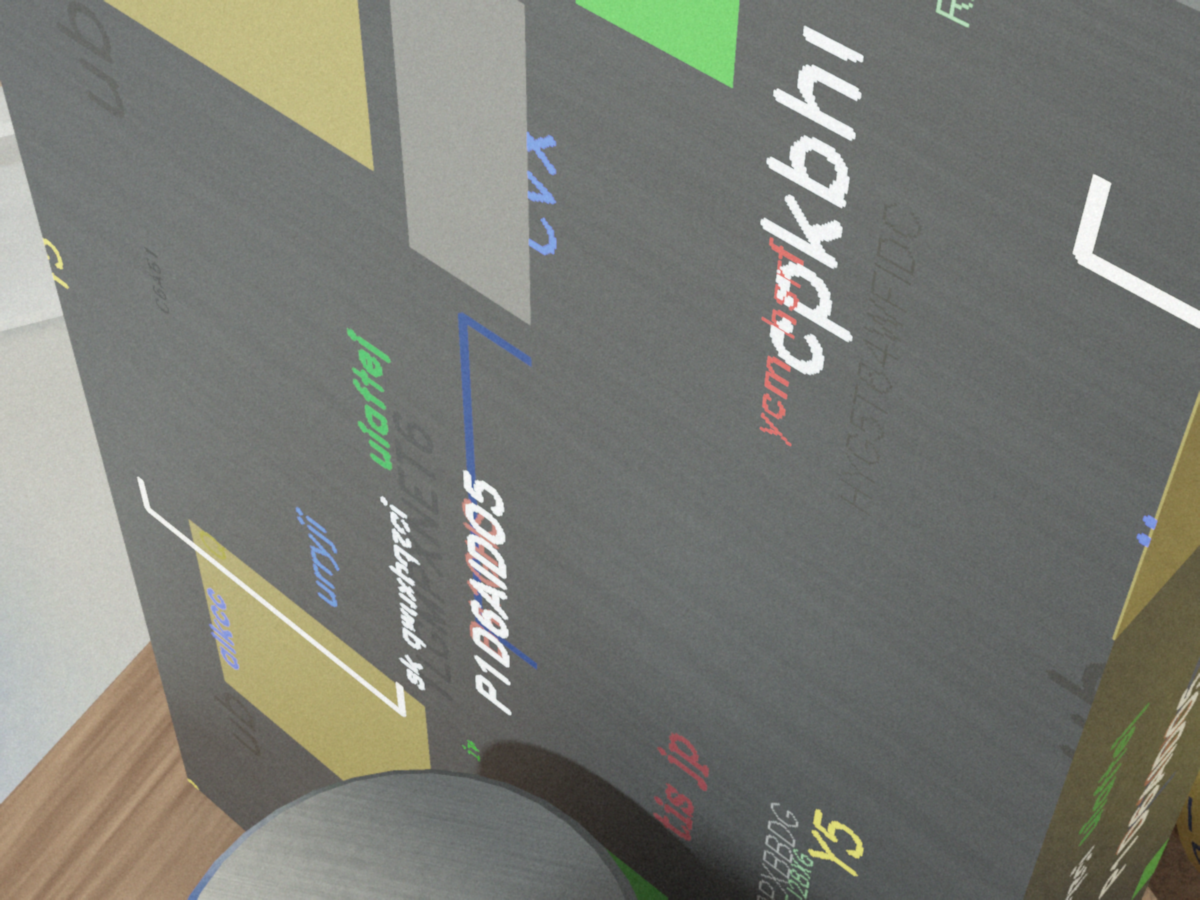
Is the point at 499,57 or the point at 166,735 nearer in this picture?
the point at 499,57

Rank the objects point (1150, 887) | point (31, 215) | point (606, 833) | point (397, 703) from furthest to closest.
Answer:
point (31, 215) → point (1150, 887) → point (397, 703) → point (606, 833)

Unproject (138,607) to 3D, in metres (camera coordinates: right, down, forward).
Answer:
(-0.323, 0.110, 1.355)

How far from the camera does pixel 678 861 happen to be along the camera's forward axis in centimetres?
28.1

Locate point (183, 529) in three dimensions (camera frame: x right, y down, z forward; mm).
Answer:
(-74, 14, 345)

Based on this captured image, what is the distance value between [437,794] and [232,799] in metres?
0.164

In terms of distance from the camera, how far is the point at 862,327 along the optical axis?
18.5 centimetres

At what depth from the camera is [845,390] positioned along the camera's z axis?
193 mm

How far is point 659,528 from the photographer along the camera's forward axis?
0.232m

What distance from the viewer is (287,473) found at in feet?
0.981

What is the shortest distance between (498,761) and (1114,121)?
0.181 m

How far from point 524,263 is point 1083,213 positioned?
0.078 meters

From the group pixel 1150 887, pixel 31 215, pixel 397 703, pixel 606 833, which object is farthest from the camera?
pixel 31 215

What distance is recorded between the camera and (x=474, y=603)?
0.916ft

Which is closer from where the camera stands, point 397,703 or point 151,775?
point 397,703

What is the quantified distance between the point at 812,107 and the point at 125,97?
0.126 m

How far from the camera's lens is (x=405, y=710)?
32.1 cm

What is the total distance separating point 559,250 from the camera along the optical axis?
21.3cm

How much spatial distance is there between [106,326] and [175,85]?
0.073m

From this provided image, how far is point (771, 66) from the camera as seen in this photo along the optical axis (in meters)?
0.174

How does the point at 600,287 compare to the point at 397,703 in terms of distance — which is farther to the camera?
the point at 397,703

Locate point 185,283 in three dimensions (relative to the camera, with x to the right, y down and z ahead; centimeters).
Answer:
(-6.1, -2.5, 28.5)

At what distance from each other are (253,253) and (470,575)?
5.4cm
